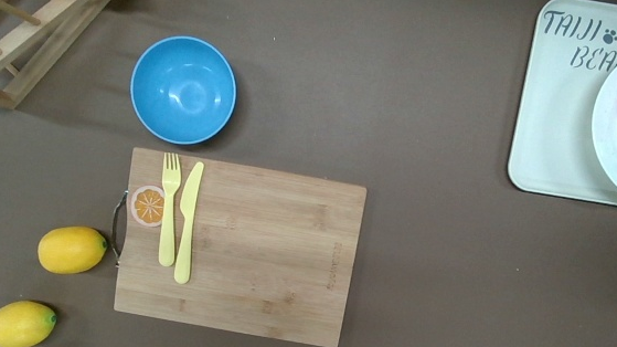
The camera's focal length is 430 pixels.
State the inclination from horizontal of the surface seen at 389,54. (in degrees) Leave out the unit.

0

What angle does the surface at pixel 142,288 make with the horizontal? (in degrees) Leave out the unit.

2

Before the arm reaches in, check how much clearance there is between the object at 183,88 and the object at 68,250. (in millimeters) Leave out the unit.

157

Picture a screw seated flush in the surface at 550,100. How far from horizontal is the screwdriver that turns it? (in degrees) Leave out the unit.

89

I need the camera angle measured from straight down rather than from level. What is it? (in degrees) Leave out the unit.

1

